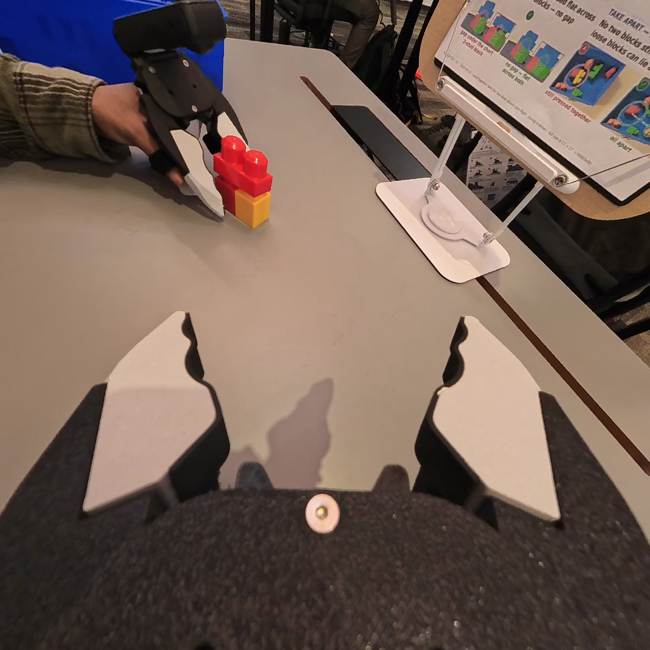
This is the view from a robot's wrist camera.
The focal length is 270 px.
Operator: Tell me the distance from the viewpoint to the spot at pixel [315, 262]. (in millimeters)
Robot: Estimated at 357 millimeters.
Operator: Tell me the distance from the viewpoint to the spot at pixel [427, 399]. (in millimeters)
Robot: Estimated at 300 millimeters.
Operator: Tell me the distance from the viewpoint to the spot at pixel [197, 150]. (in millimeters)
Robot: Estimated at 305 millimeters.
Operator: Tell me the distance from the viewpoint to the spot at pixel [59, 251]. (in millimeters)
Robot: Estimated at 279 millimeters.
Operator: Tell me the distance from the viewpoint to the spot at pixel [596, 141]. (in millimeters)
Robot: Estimated at 269 millimeters.
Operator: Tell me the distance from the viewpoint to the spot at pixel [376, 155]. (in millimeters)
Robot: Estimated at 530 millimeters.
